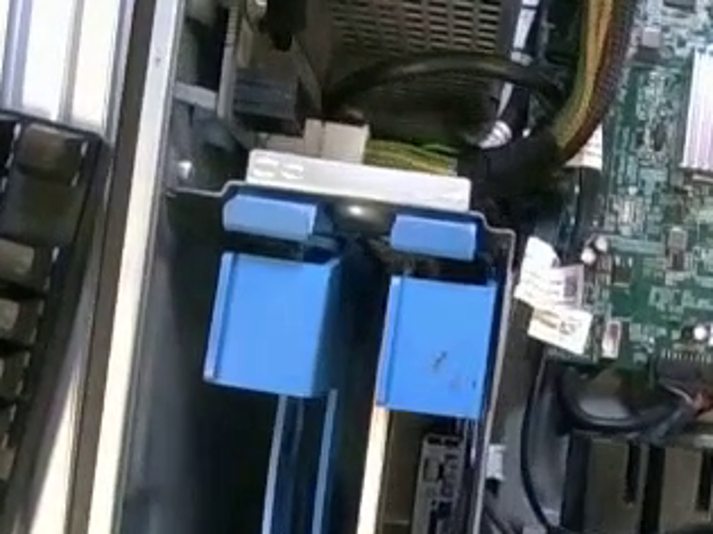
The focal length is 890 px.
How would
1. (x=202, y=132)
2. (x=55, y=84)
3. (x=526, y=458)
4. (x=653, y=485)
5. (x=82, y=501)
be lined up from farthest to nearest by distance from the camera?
(x=55, y=84), (x=526, y=458), (x=653, y=485), (x=202, y=132), (x=82, y=501)

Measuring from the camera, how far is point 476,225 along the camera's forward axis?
7.06 inches

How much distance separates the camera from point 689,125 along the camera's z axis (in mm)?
301

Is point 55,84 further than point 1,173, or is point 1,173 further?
point 55,84

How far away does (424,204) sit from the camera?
18.0cm

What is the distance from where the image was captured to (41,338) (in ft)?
1.078

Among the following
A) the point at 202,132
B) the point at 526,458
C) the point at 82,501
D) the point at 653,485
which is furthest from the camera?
the point at 526,458

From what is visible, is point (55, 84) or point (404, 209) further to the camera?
point (55, 84)

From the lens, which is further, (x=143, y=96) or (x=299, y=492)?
(x=299, y=492)

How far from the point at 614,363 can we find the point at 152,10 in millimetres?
202

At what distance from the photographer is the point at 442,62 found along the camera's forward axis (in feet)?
0.779

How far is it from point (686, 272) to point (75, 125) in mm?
235

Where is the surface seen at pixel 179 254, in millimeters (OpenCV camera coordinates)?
(-35, -2, 189)

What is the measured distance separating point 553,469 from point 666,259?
0.280 feet

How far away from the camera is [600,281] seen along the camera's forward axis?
0.311 metres

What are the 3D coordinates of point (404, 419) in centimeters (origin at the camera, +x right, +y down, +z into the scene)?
(1.0, 3.2, 18.3)

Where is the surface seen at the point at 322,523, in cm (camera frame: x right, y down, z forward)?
(-0.8, 6.3, 21.6)

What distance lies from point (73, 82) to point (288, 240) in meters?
0.212

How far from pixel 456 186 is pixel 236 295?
0.159ft

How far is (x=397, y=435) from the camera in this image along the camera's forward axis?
0.184m

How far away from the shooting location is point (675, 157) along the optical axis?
310 mm

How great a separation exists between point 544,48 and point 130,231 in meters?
0.194

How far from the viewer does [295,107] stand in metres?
0.203
